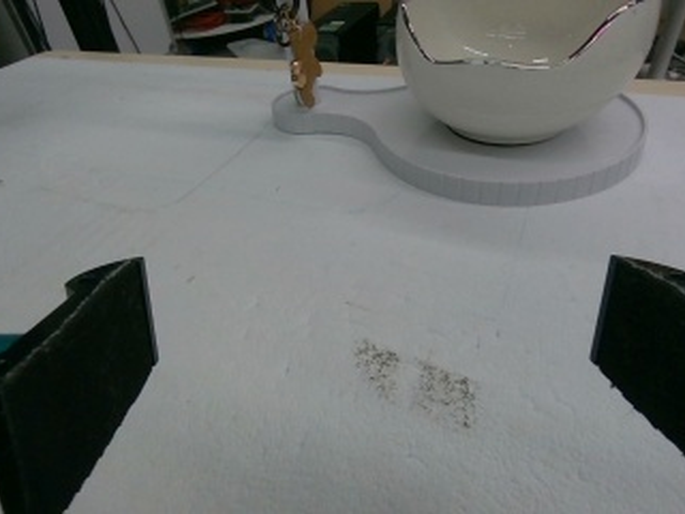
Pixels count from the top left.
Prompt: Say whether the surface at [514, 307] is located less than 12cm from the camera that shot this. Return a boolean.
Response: False

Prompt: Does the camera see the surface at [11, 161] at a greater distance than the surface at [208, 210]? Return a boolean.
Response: True

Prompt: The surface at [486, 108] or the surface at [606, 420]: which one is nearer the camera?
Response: surface at [606, 420]

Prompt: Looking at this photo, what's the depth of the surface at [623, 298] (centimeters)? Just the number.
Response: 8.7

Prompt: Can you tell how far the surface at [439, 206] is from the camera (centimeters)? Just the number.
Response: 26.6

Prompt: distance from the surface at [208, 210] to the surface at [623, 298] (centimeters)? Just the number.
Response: 24.1

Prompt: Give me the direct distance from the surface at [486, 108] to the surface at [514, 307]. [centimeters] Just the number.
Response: 10.9

